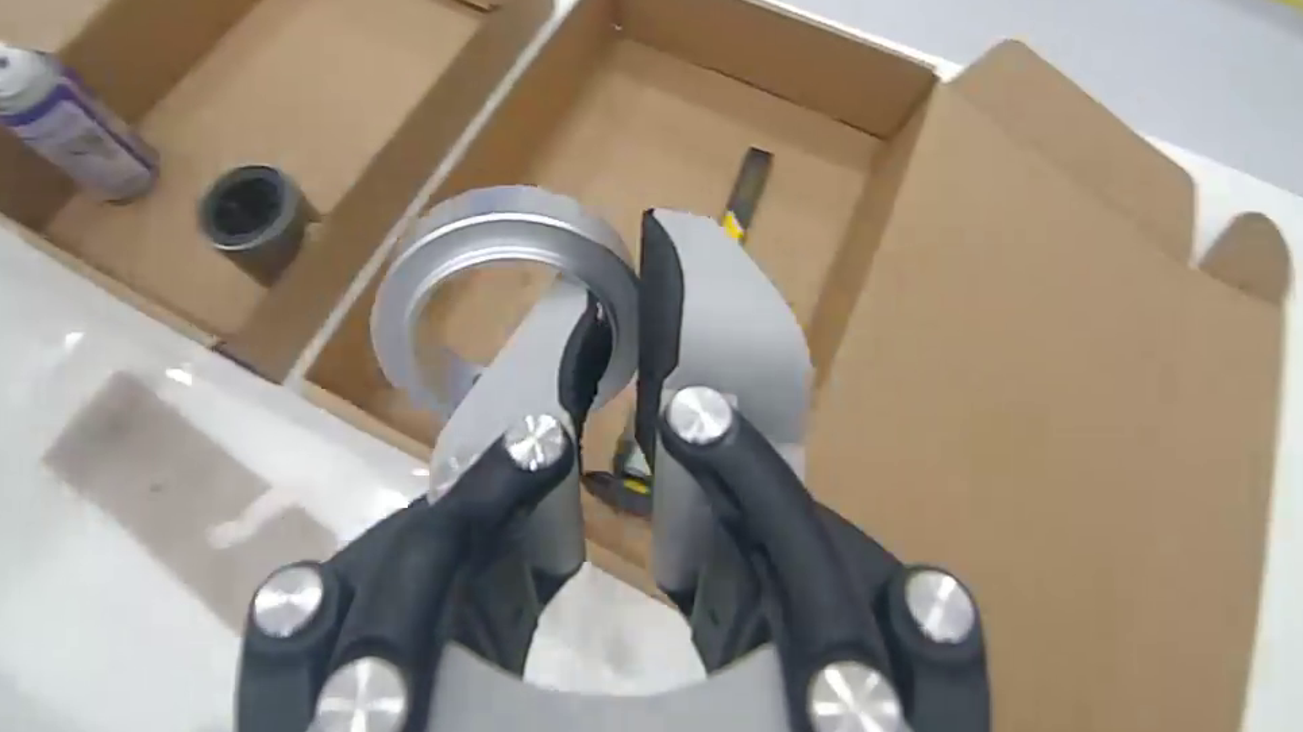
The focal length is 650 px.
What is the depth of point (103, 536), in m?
0.316
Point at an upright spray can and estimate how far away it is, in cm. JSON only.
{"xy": [65, 115], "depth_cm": 32.9}
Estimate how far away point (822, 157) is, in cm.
41.8
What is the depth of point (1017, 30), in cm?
155.8
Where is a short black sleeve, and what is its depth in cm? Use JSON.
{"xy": [253, 219], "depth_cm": 33.5}
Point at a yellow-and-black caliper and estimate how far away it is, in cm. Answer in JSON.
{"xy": [750, 184], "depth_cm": 40.4}
